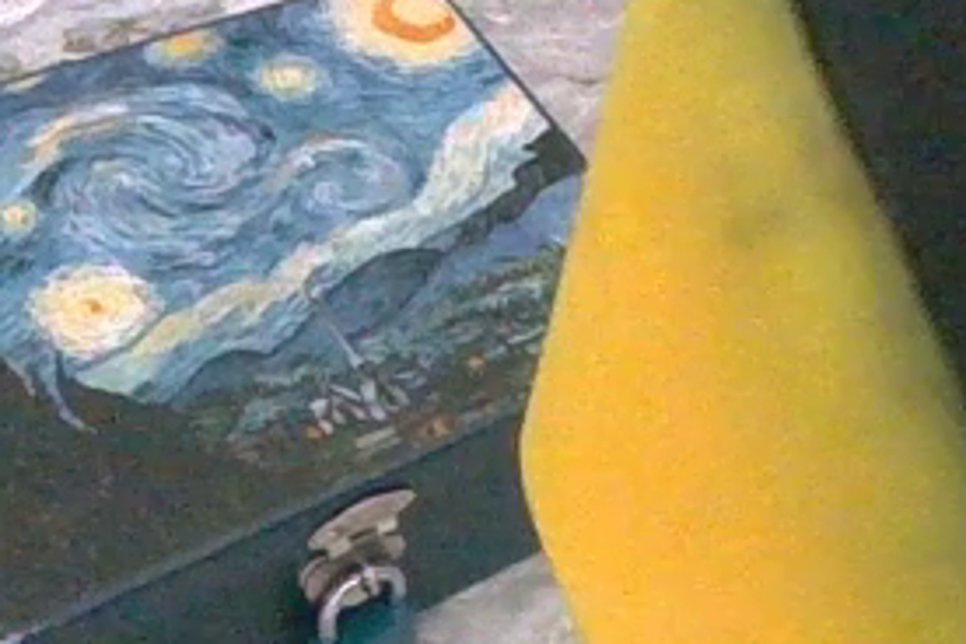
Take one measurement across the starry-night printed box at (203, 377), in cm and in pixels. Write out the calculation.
True span: about 13.7 cm
Opposite edges: (77, 66), (310, 640)
Span in pixels = sqrt((310 - 77)^2 + (640 - 66)^2) = 619 px
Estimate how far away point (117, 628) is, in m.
0.243
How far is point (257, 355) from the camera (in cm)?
26.9
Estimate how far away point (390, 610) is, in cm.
29.6
